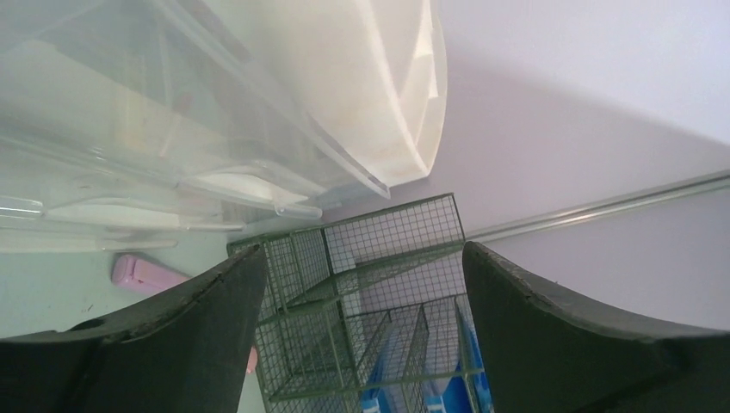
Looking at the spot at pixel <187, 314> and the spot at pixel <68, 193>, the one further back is the spot at pixel <68, 193>.
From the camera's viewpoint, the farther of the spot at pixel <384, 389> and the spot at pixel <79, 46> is the spot at pixel <384, 389>.
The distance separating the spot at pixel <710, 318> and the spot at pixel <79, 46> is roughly 97.5 centimeters.
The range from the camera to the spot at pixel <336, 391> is 38.5 centimeters.
